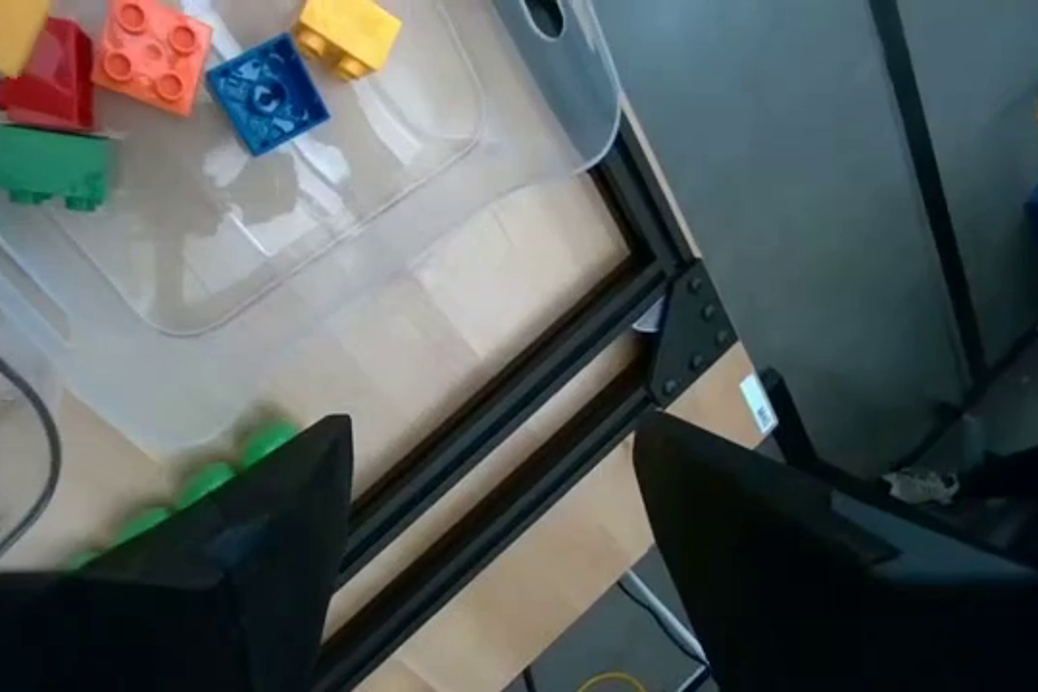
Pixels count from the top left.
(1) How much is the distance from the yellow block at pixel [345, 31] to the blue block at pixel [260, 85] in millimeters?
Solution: approx. 38mm
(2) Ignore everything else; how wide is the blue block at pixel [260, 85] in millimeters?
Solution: approx. 32mm
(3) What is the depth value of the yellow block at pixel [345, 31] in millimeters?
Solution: approx. 214mm
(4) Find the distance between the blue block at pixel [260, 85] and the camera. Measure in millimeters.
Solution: approx. 226mm
